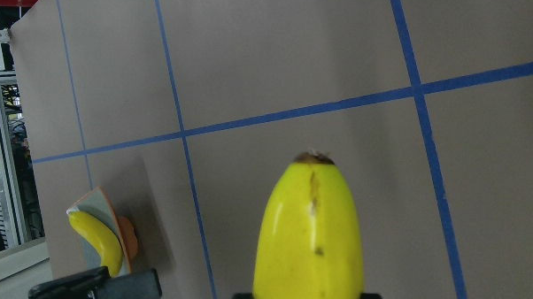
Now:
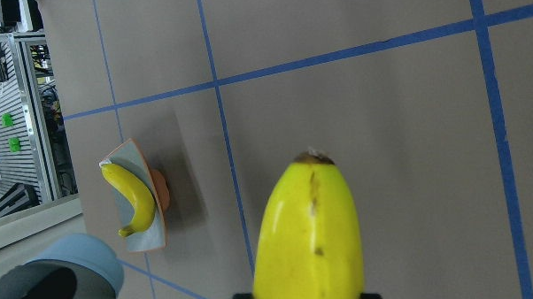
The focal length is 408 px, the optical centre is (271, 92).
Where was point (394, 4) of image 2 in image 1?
[343, 69]
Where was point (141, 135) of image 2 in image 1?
[110, 182]
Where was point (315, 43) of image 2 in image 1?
[275, 101]
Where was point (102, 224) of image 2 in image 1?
[69, 271]
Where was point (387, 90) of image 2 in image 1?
[340, 148]
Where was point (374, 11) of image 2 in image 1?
[326, 74]
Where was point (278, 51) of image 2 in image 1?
[241, 106]
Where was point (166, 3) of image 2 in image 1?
[136, 55]
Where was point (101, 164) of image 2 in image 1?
[68, 212]
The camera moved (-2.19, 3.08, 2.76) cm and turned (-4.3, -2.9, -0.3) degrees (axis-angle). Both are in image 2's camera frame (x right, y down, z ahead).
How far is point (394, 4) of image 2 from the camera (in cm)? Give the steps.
Match in image 1: (343, 69)
Lens distortion: small
Without the rotation = (343, 69) rotated by (4.3, 2.9, 0.3) degrees = (365, 38)
Shift in y = 38 - 4 = 34 px
Pixels from centre = 38 - 92 = -54 px
Depth = (focal length · move down - pixels from centre · move ahead) / shift = (408 · 3.08 - (-54) · 2.76) / 34 = (1256.64 - (-149.04)) / 34 = 1405.68 / 34 = 41.3 cm
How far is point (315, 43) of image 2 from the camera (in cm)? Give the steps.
Match in image 1: (275, 101)
Lens distortion: small
Without the rotation = (275, 101) rotated by (4.3, 2.9, 0.3) degrees = (296, 70)
Shift in y = 70 - 43 = 27 px
Pixels from centre = 70 - 92 = -22 px
Depth = (focal length · move down - pixels from centre · move ahead) / shift = (408 · 3.08 - (-22) · 2.76) / 27 = (1256.64 - (-60.72)) / 27 = 1317.36 / 27 = 48.8 cm
